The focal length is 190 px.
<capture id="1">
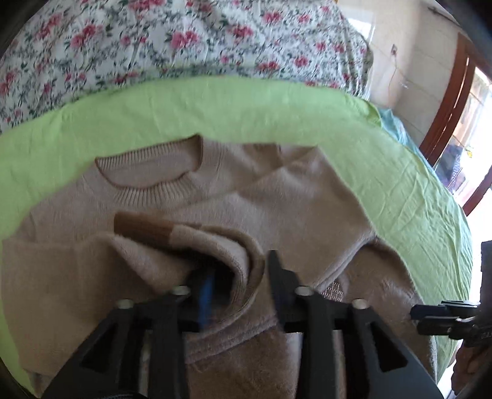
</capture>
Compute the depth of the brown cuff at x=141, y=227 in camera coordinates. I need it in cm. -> 10.0 cm
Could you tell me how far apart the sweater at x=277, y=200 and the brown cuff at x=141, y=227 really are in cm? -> 15.6 cm
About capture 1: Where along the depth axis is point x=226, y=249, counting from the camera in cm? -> 9.5 cm
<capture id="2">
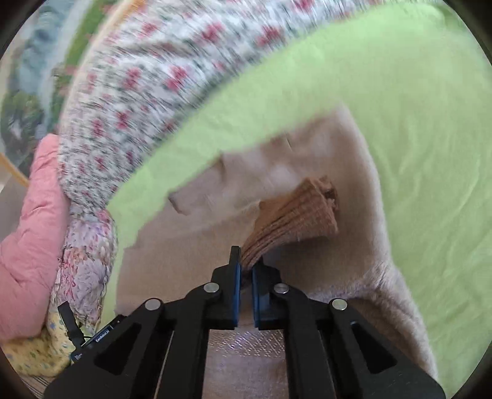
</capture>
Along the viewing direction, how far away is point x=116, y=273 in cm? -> 44.2 cm
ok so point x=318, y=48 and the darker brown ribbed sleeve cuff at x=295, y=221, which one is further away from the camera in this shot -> Point x=318, y=48
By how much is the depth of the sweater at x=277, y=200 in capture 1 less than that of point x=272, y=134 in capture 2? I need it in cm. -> 4.7 cm
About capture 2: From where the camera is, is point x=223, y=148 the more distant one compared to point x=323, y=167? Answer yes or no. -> Yes
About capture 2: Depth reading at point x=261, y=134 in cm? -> 27.9 cm
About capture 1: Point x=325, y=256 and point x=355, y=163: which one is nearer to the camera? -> Point x=325, y=256
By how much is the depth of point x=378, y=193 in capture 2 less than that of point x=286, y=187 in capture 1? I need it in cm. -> 11.7 cm
